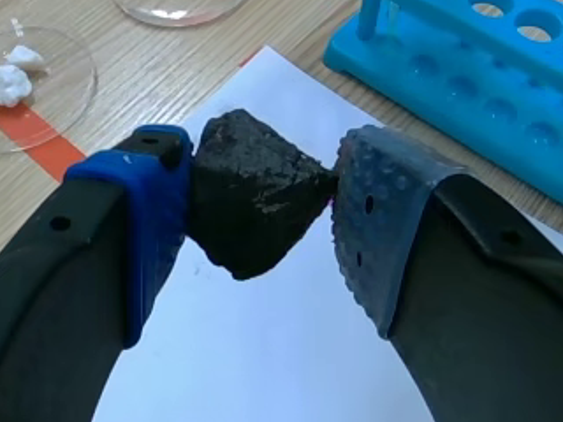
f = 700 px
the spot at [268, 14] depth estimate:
40 centimeters
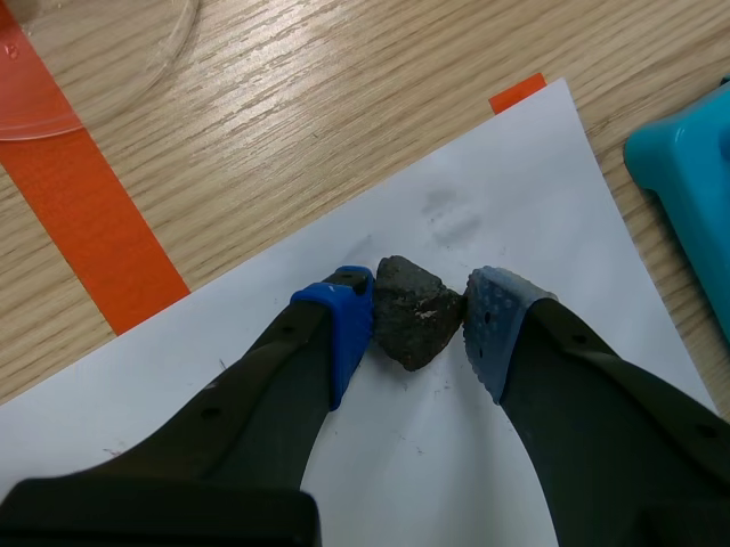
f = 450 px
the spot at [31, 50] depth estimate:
10 centimeters
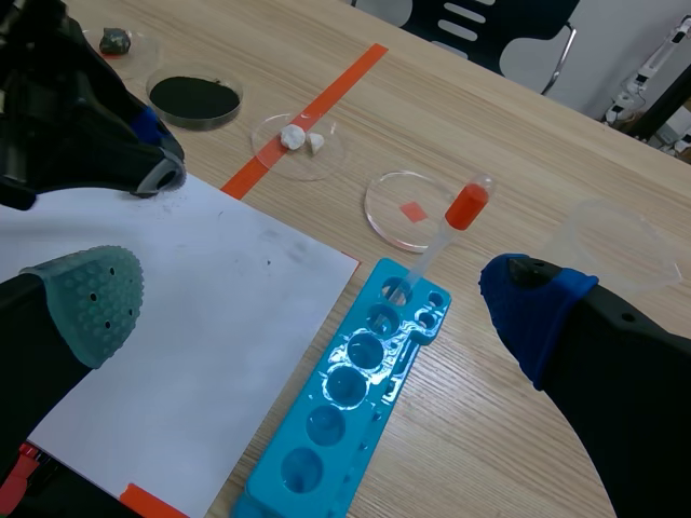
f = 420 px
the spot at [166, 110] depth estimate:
39 centimeters
